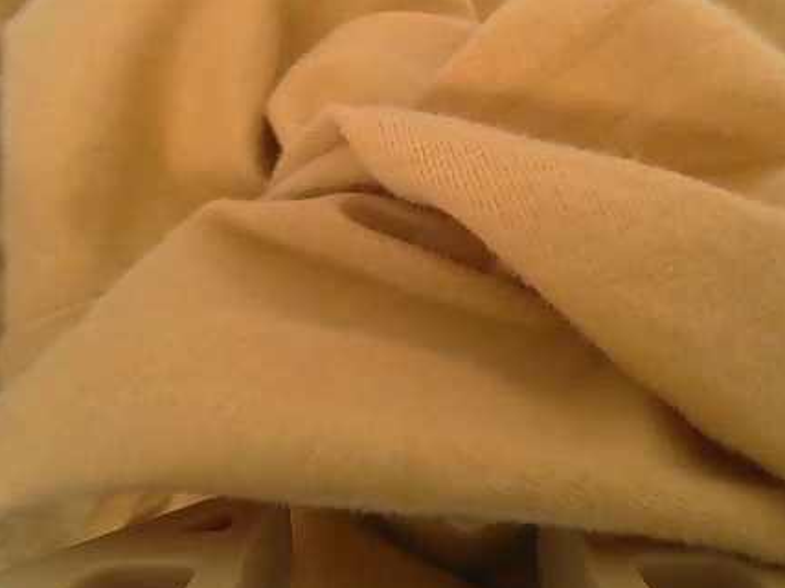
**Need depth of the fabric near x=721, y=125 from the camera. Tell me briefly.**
Approximately 8.0 cm.

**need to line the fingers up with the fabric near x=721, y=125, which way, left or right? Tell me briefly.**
Right!

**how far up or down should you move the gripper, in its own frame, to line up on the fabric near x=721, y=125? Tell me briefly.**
Move 5.0 cm up.

